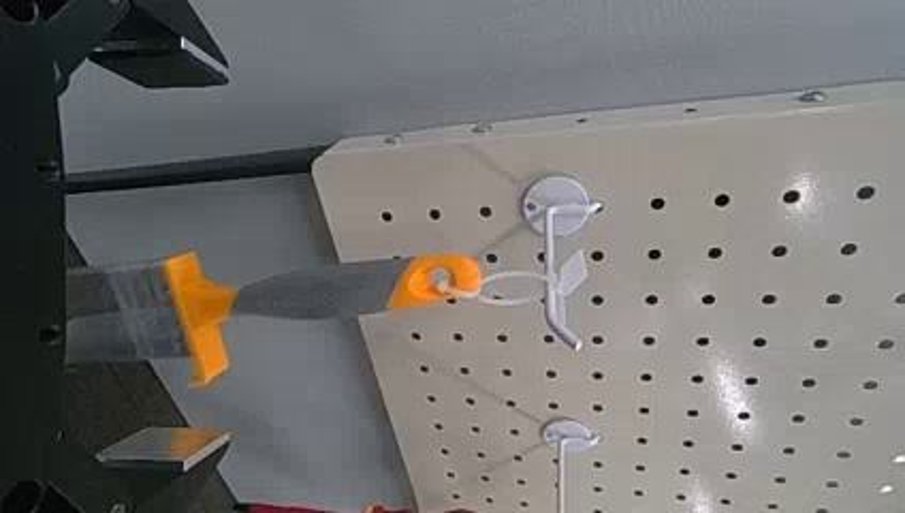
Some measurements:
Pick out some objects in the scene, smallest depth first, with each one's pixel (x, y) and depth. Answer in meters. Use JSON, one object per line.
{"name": "white metal hook", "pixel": [553, 300], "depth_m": 0.177}
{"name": "white pegboard", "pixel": [739, 313], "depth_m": 0.248}
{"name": "white metal hook", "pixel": [568, 437], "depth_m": 0.320}

